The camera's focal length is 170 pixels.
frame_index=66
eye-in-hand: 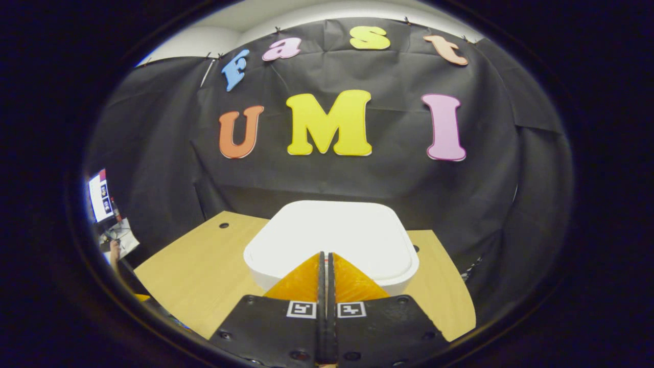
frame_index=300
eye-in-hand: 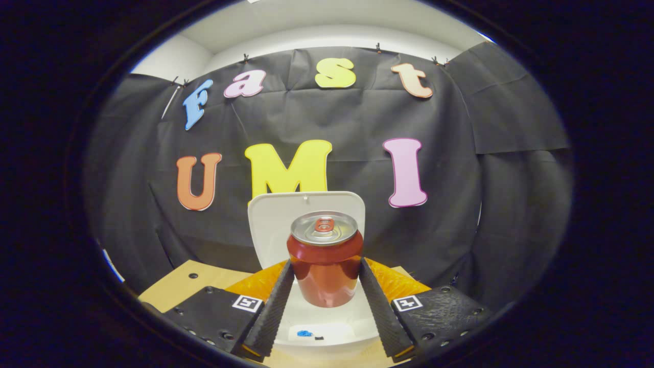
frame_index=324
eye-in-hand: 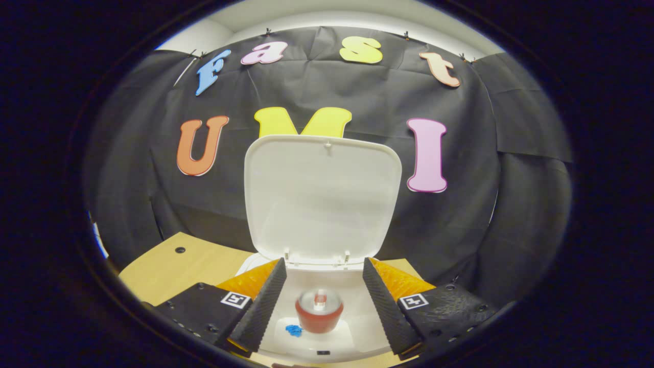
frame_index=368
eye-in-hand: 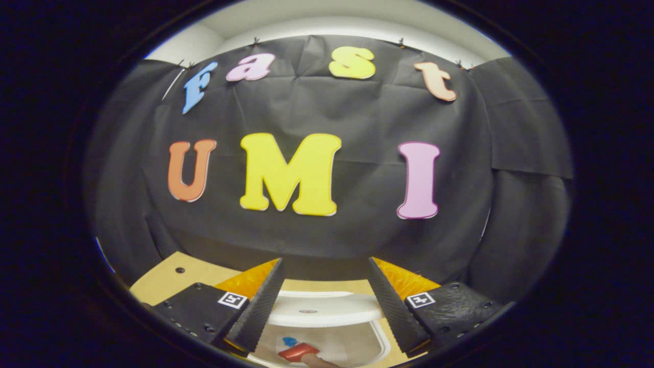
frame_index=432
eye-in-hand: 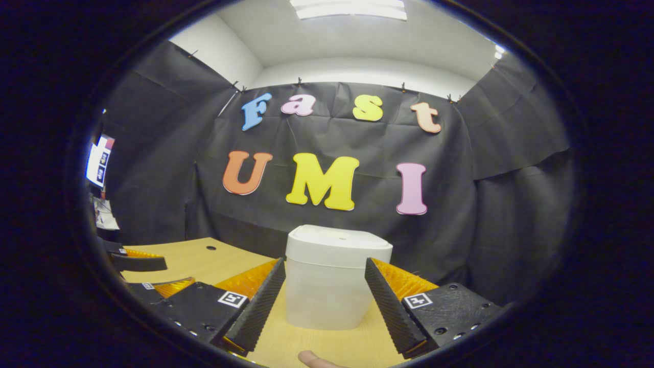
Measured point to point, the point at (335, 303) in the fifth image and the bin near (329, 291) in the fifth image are 39 mm apart.
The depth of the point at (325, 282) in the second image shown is 112 mm.
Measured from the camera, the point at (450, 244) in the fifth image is 667 mm away.
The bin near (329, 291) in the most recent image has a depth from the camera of 246 mm.
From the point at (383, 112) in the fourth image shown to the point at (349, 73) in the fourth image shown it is 242 mm.
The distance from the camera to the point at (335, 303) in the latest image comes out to 242 mm.
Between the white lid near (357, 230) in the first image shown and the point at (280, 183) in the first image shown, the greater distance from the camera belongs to the point at (280, 183) in the first image shown.
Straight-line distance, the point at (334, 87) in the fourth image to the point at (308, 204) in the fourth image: 504 mm.
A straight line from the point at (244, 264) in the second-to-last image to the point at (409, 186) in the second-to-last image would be 743 mm long.
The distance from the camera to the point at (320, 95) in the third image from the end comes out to 507 mm.
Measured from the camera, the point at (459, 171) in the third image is 505 mm away.
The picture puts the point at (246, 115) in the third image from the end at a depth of 508 mm.
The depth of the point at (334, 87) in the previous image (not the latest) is 509 mm.
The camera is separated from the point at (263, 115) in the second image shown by 600 mm.
